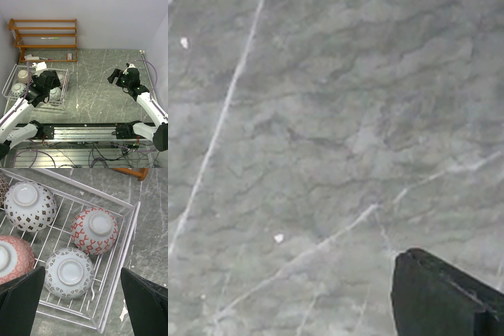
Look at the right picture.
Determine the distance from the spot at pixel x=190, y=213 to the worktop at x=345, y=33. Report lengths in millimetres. Roughly 111 mm.
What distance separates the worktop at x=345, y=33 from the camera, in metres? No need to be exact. Roughly 0.30 m.
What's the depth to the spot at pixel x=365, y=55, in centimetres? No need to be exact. Roughly 30 cm.
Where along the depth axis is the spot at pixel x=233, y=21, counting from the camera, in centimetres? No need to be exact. Roughly 32 cm.
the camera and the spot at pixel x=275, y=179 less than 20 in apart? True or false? True.
